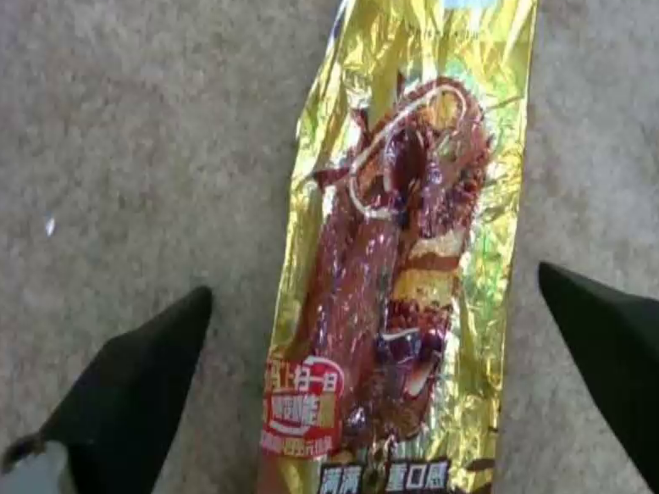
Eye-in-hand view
Prompt: Tell me how far it is between the surface at (x=426, y=86) and the surface at (x=498, y=321). (in cm)
Response: 5.9 centimeters

Prompt: Distance of the surface at (x=221, y=165) relative to the surface at (x=611, y=60)? (in cm)
Response: 15.0 centimeters

Prompt: Compute the depth of the surface at (x=498, y=321) in camera coordinates. (in cm)
Response: 12.9 centimeters

Prompt: i need the depth for the surface at (x=426, y=86)
(in cm)
Response: 12.9 centimeters

